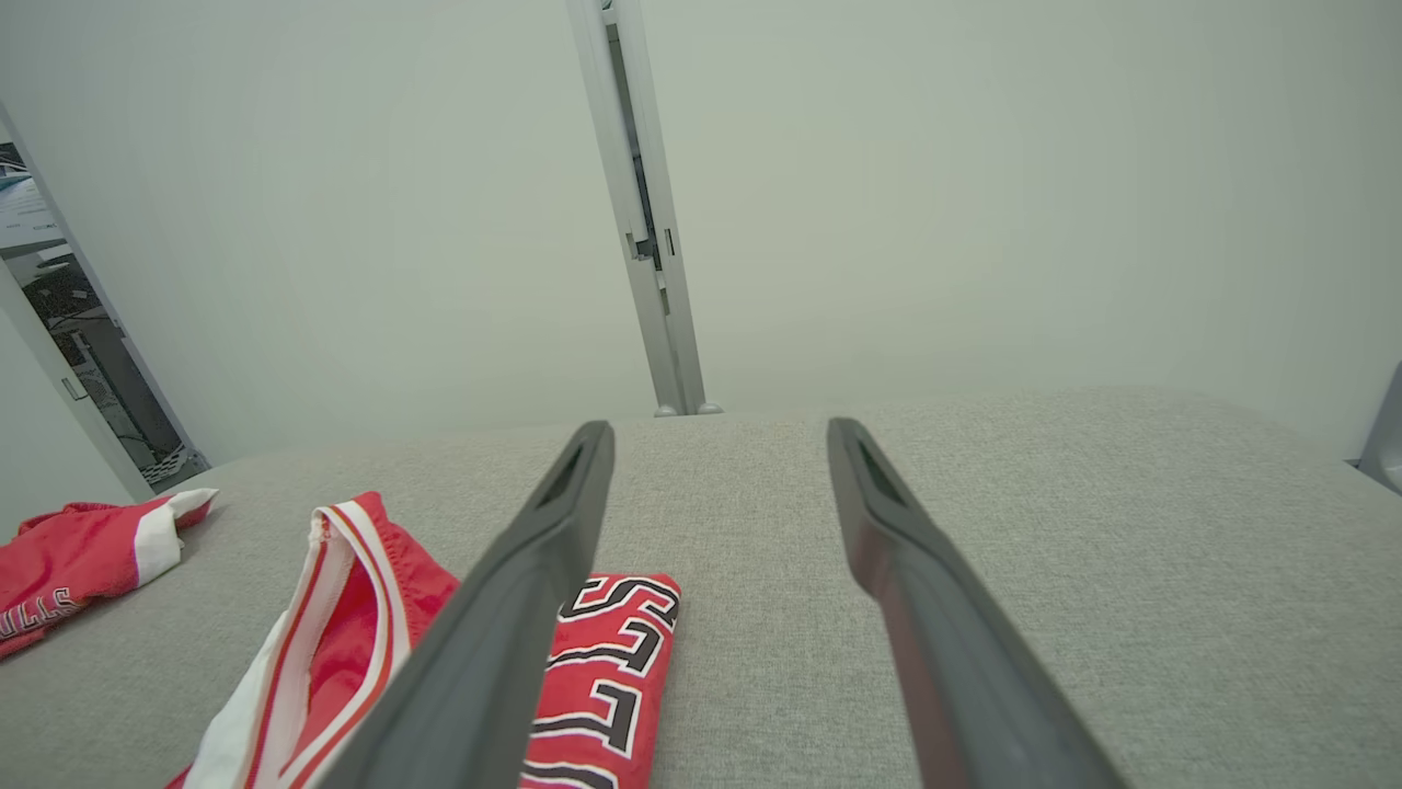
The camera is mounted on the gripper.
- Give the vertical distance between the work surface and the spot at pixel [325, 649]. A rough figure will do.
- 32mm
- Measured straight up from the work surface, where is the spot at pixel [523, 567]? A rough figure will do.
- 169mm
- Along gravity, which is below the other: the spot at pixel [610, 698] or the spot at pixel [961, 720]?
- The spot at pixel [610, 698]
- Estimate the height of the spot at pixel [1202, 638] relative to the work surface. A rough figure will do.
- 0mm
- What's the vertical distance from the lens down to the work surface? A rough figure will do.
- 217mm
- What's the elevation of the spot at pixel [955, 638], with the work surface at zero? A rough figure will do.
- 158mm
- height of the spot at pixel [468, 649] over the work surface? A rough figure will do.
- 169mm
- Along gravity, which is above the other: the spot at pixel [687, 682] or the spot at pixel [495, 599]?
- The spot at pixel [495, 599]
